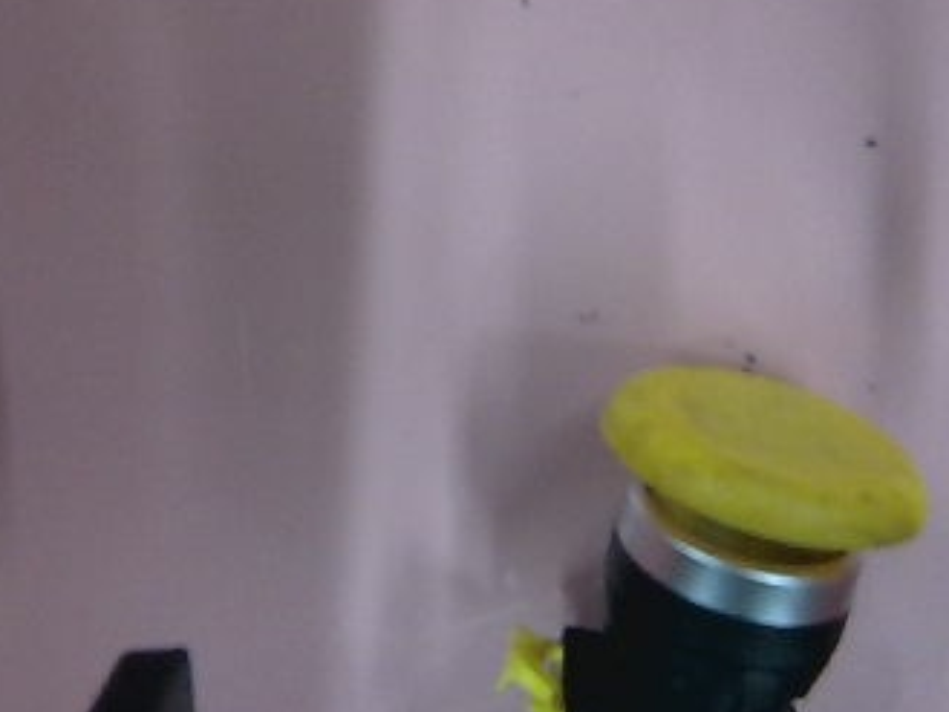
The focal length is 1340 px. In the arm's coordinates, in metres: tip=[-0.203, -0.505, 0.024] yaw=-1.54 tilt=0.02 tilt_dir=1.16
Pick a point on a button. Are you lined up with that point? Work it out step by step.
Button: at (736, 621)
Going straight down, the gripper lands at: (591, 659)
Error right in the picture ≈ 0.016 m
Error up in the picture ≈ 0.010 m
Picture right, in the arm's axes = (cos(yaw), sin(yaw)) = (cos(-1.54), sin(-1.54)) = (0.031, -1.000)
Picture up, in the arm's axes = (-sin(yaw), cos(yaw)) = (1.000, 0.031)
Move = error right × picture right + error up × picture up = 0.016 × (0.031, -1.000) + 0.010 × (1.000, 0.031) = (0.010, -0.016) m
New position = tip + move = (-0.203, -0.505) + (0.010, -0.016) = (-0.193, -0.521) m
Distance to move = √(0.010² + (-0.016)²) = 0.019 m
Lined up (within 0.02 m)? 0.019 < 0.02, so yes
